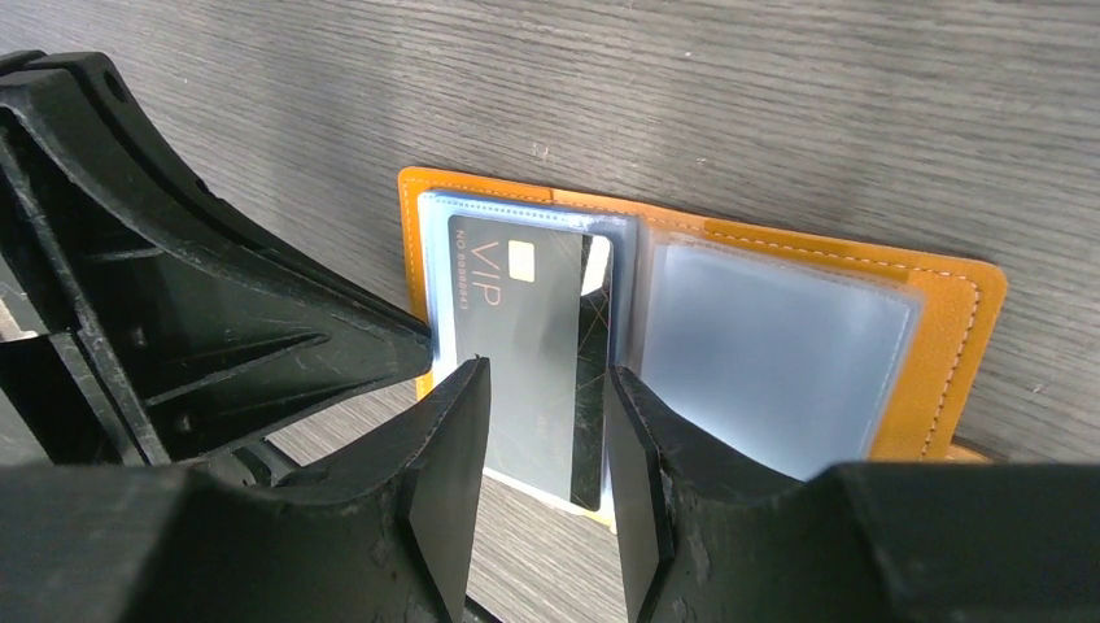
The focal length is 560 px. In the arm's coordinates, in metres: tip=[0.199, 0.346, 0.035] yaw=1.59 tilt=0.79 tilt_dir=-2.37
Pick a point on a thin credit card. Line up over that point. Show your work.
Thin credit card: pixel (528, 271)
Going straight down, the gripper lands at: (564, 362)
Offset right in the picture ≈ -0.012 m
Offset up in the picture ≈ 0.024 m
Picture right, in the arm's axes = (cos(yaw), sin(yaw)) = (cos(1.59), sin(1.59)) = (-0.019, 1.000)
Picture up, in the arm's axes = (-sin(yaw), cos(yaw)) = (-1.000, -0.019)
Move = offset right * picture right + offset up * picture up = -0.012 * (-0.019, 1.000) + 0.024 * (-1.000, -0.019) = (-0.024, -0.012) m
Target = tip + move = (0.199, 0.346) + (-0.024, -0.012) = (0.175, 0.334) m
Distance to move = sqrt((-0.024)^2 + (-0.012)^2) = 0.027 m
Lined up to begin with (within 0.02 m)? 0.027 >= 0.02, so no
